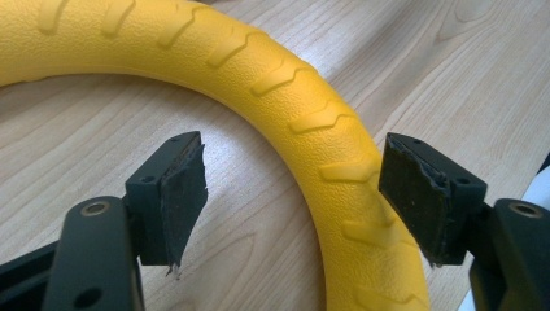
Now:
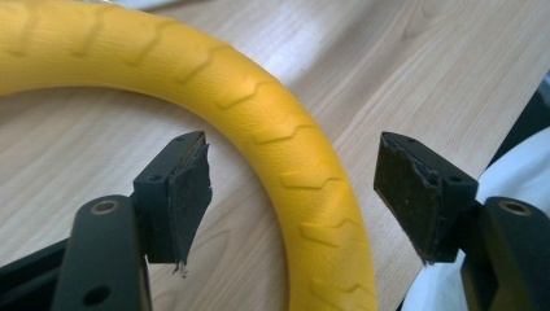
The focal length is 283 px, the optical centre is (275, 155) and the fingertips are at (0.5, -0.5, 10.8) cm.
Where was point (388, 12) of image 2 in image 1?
[420, 15]
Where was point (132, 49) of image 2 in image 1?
[165, 31]
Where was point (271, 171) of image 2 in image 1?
[309, 164]
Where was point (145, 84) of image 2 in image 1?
[175, 70]
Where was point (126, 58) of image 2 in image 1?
[157, 40]
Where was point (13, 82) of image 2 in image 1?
[39, 63]
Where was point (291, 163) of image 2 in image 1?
[332, 154]
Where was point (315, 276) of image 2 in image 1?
[361, 284]
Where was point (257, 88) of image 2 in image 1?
[295, 74]
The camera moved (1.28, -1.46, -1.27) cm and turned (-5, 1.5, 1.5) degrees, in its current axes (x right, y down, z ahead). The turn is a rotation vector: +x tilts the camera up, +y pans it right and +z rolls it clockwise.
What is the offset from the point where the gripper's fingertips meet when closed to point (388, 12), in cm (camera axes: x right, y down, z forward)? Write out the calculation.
Same point in image 1: (420, 15)
Lens distortion: small
Corrected for the turn = (420, 15) rotated by (5, -1.5, -1.5) degrees = (413, -19)
Disparity in y = -19 - 12 = -31 px
Pixels from centre = -19 - 155 = -174 px
Depth = (focal length × move down - pixels from centre × move ahead) / disparity = (283 × (-1.46) - (-174) × (-1.27)) / (-31) = (-413.18 - 220.98) / (-31) = -634.16 / (-31) = 20.5 cm
Right of the camera ≈ 8.3 cm
Down from the camera ≈ -10.5 cm
From the fingertips = (right, down, depth) - fingertips = (8.3, -10.5, 20.5) - (0.5, -0.5, 10.8) = (7.8, -10.0, 9.7) cm
Would the fingertips close on that exact spot? no
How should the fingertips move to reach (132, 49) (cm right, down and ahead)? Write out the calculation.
Same point in image 1: (165, 31)
Lens distortion: small
Corrected for the turn = (165, 31) rotated by (5, -1.5, -1.5) degrees = (148, 2)
Disparity in y = 2 - 49 = -47 px
Pixels from centre = 2 - 155 = -153 px
Depth = (focal length × move down - pixels from centre × move ahead) / disparity = (283 × (-1.46) - (-153) × (-1.27)) / (-47) = (-413.18 - 194.31) / (-47) = -607.49 / (-47) = 12.9 cm
Right of the camera = (x - centre x) × depth / focal length = (132 - 275) × 12.9 / 283 = -6.5 cm
Down from the camera = (y - centre y) × depth / focal length = (49 - 155) × 12.9 / 283 = -4.8 cm
From the fingertips = (right, down, depth) - fingertips = (-6.5, -4.8, 12.9) - (0.5, -0.5, 10.8) = (-7.0, -4.3, 2.1) cm
Would the fingertips close on that exact spot? no
